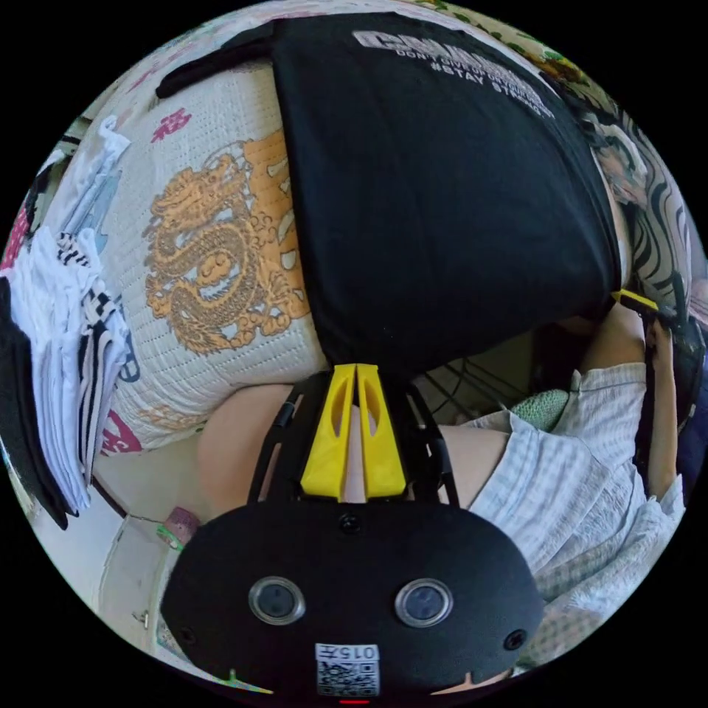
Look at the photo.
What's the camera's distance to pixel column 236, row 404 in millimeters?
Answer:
173 millimeters.
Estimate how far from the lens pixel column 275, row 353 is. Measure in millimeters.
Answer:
Roughly 159 millimeters.
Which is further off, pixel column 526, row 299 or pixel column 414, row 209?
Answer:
I think pixel column 526, row 299.
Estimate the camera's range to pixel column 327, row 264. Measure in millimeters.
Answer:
The camera is 139 millimeters from pixel column 327, row 264.
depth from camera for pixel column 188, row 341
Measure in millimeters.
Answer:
Pixel column 188, row 341 sits about 134 millimeters away.
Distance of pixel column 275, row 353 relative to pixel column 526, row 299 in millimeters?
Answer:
266 millimeters
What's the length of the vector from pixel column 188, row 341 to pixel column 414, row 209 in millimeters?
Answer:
211 millimeters
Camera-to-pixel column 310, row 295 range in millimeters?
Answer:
About 146 millimeters from the camera.
